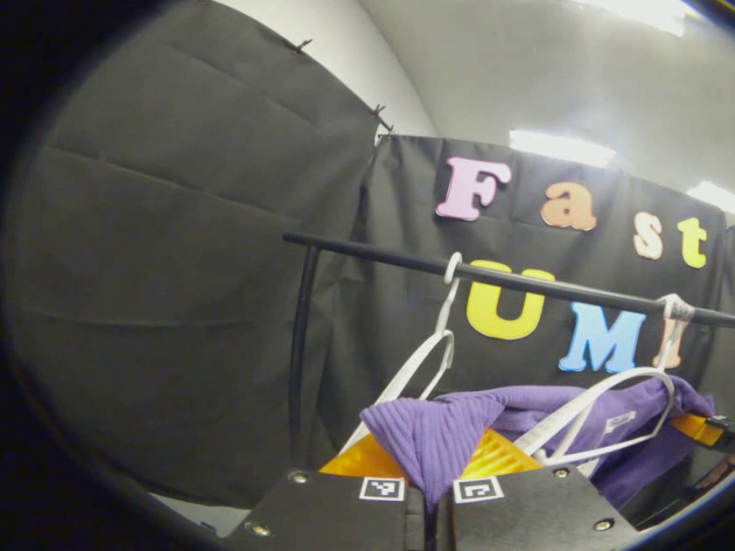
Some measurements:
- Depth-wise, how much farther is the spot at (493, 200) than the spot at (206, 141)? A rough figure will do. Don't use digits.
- Four hundred thirty-five millimetres
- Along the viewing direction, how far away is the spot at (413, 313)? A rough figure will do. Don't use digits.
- One thousand twenty-five millimetres
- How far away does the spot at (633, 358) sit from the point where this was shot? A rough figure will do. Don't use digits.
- Six hundred ninety-three millimetres
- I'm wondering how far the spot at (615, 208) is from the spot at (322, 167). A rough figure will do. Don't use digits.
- One thousand three hundred thirty-two millimetres
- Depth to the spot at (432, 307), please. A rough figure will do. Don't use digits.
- One thousand thirteen millimetres
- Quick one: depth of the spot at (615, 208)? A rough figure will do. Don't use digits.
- Eight hundred sixty-four millimetres
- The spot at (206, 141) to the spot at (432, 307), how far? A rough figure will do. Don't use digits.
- One thousand six millimetres
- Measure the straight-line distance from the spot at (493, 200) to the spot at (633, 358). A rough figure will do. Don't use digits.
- One thousand two millimetres
